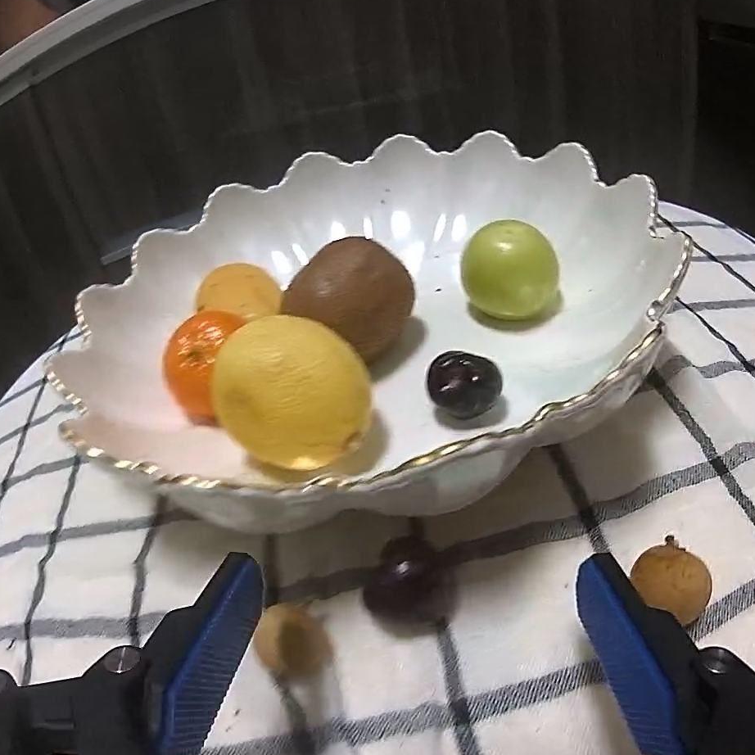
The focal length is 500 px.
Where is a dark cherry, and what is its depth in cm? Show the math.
Position in the image: (463, 382)
Opposite edges: (427, 377), (500, 395)
Span in the image = √((500 − 427)² + (395 − 377)²) = 75 px
Physical span ≈ 2.8 cm
Distance = focal length × physical span / span in the image = 500 × 2.8 / 75 = 18.7 cm
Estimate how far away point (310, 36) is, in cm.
51.7
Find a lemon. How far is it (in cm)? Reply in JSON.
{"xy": [290, 382], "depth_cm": 16.0}
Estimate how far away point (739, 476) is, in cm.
16.6
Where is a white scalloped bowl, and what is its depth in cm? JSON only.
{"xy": [408, 175], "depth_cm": 30.8}
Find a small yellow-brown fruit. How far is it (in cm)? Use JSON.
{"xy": [667, 574], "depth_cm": 12.7}
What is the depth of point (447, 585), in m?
0.147
